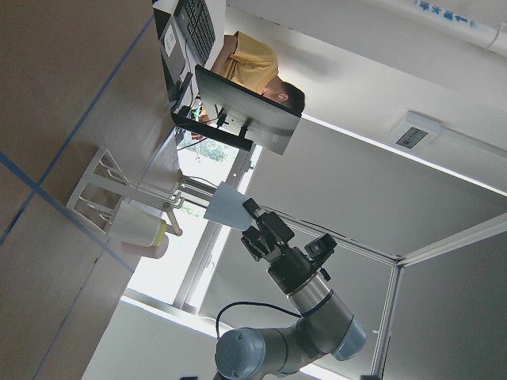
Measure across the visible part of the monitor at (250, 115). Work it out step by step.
Real span ≈ 31.3 cm
Edges: (199, 91), (291, 135)
Span in pixels = √((291 - 199)² + (135 - 91)²) = 102 px
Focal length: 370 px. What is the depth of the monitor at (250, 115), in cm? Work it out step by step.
Depth = focal length × real span / span in pixels = 370 × 31.3 / 102 = 113.5 cm
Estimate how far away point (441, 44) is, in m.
2.231
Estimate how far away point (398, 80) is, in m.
2.266
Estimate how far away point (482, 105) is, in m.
2.223
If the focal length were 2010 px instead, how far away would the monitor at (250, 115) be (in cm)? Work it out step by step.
Depth = focal length × real span / span in pixels = 2010 × 31.3 / 102 = 616.8 cm
